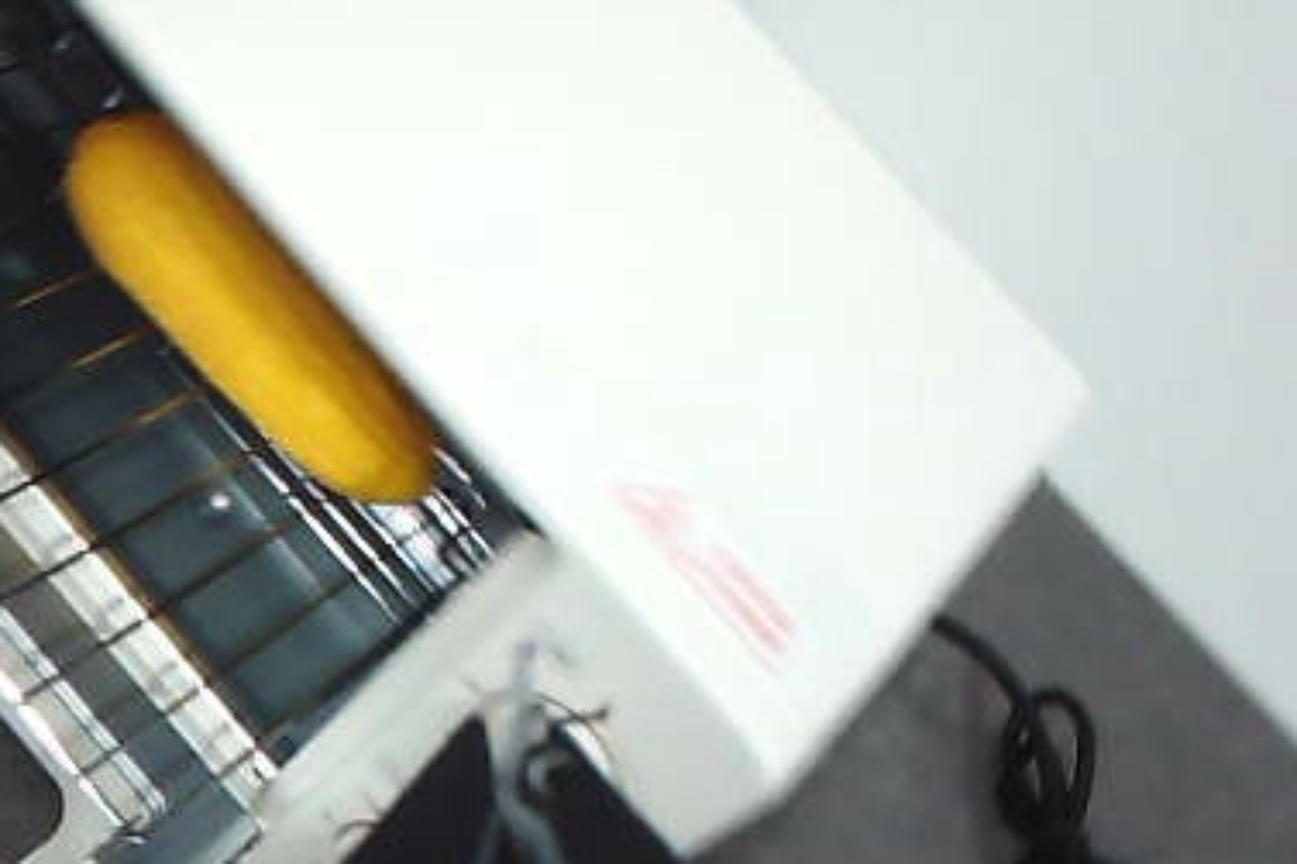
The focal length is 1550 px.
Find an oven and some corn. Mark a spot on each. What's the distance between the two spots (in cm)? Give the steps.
Oven: at (521, 84), depth: about 37.3 cm
Corn: at (245, 304), depth: about 40.8 cm
Offset in the image plane: about 8.8 cm
Depth offset = 40.8 - 37.3 = 3.5 cm
Straight-line distance = sqrt(offset in the image plane^2 + depth offset^2) = sqrt(8.8^2 + 3.5^2) = 9.5 cm
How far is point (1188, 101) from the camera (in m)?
0.68
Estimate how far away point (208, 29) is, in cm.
32.4
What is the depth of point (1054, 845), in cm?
59.8
